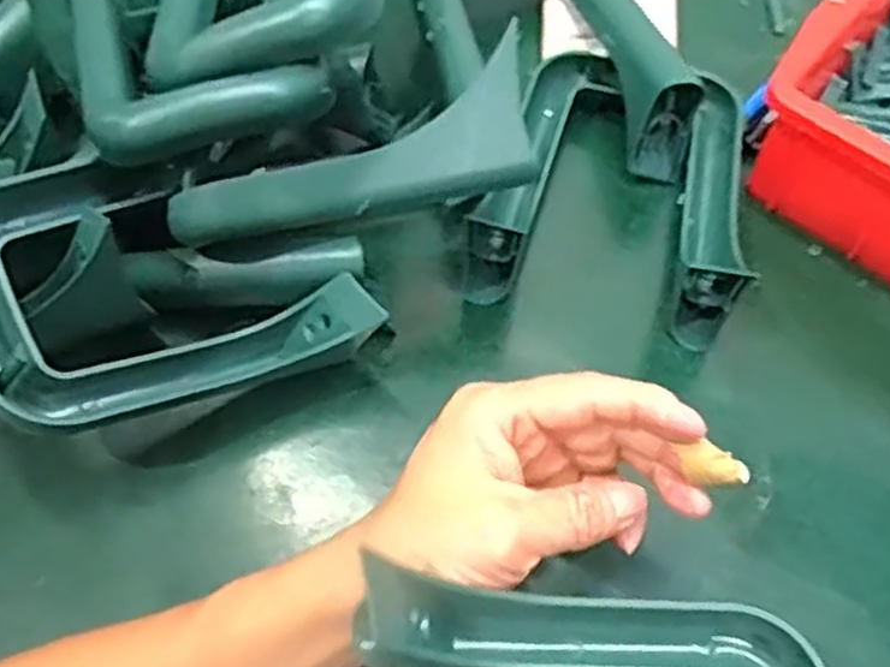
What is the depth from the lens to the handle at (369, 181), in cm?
36.2
